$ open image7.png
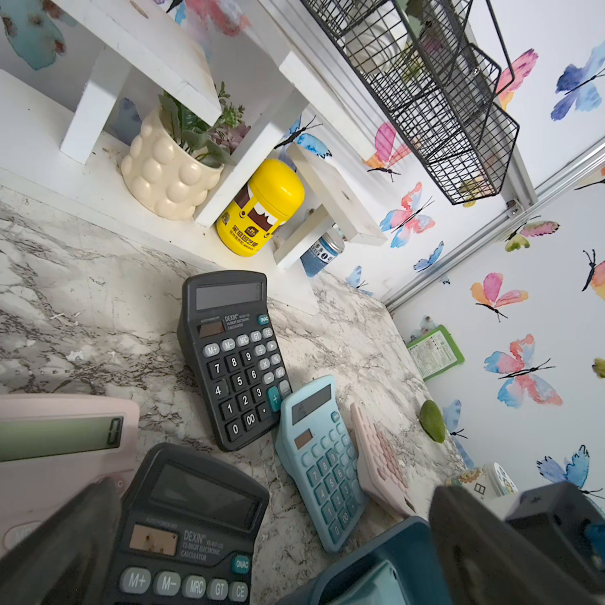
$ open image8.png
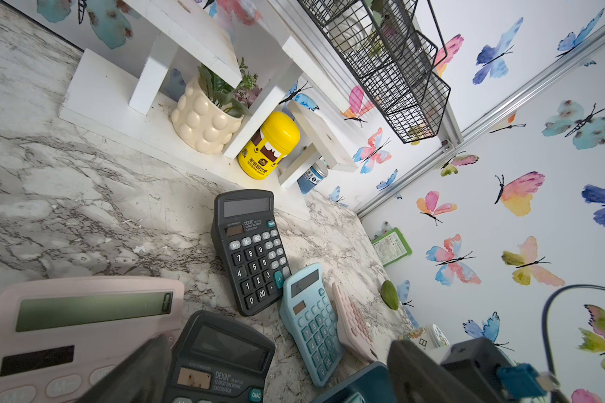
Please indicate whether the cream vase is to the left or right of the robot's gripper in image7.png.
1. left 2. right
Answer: 1.
